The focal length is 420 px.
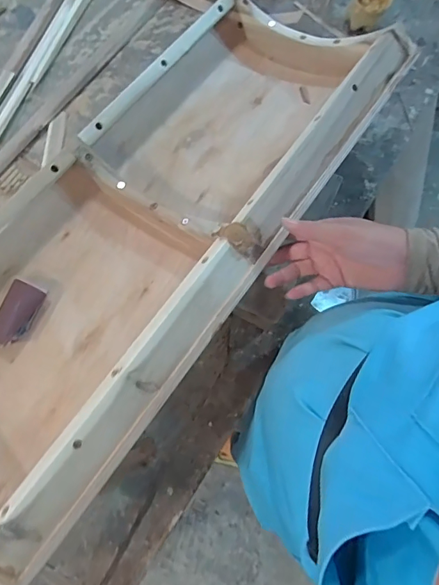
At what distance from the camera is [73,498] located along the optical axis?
1.168 feet

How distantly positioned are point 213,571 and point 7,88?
1.263 m

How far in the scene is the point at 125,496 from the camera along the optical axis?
18.61 inches

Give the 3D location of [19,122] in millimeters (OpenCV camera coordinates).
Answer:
(-287, -245, 549)

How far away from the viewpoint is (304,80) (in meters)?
0.615

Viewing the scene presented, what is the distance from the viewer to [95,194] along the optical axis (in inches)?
20.63

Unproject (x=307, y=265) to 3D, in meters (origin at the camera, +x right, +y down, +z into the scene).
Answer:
(0.089, -0.032, 0.456)

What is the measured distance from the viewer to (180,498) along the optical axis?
48.9cm

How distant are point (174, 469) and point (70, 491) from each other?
15.8 centimetres

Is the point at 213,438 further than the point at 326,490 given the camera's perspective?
Yes

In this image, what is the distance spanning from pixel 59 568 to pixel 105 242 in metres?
0.350

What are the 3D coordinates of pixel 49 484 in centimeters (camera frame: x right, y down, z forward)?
(-13.8, 15.0, 34.3)

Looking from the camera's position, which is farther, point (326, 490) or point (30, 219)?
point (30, 219)

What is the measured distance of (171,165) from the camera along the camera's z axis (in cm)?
55.3

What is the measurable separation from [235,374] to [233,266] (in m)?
0.162

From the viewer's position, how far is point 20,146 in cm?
54.4

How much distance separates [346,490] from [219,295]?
7.95 inches

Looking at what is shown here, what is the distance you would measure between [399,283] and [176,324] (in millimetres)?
207

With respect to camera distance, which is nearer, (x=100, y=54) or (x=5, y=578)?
(x=5, y=578)

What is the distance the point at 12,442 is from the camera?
0.430m

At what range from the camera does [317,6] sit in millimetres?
674

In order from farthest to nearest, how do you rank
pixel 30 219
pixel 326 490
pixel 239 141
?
pixel 239 141 → pixel 30 219 → pixel 326 490

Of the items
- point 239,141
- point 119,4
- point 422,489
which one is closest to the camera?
point 422,489
